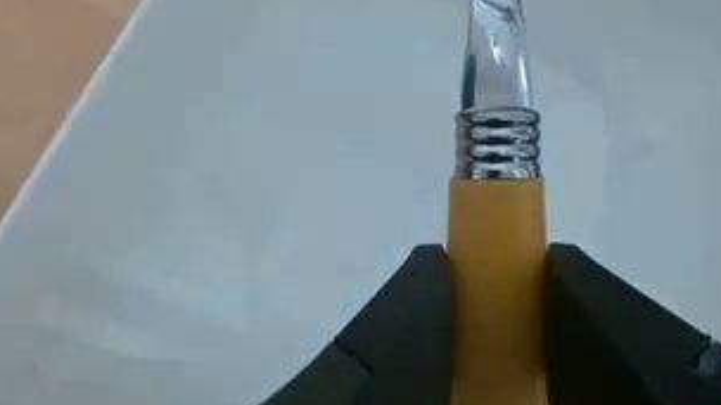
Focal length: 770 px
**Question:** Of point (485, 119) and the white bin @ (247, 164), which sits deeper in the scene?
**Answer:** the white bin @ (247, 164)

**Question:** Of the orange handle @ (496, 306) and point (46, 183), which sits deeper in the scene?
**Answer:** point (46, 183)

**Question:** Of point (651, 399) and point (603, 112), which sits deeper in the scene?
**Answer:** point (603, 112)

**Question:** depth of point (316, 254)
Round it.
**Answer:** approximately 20 centimeters

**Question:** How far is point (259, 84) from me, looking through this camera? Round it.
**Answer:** approximately 20 centimeters

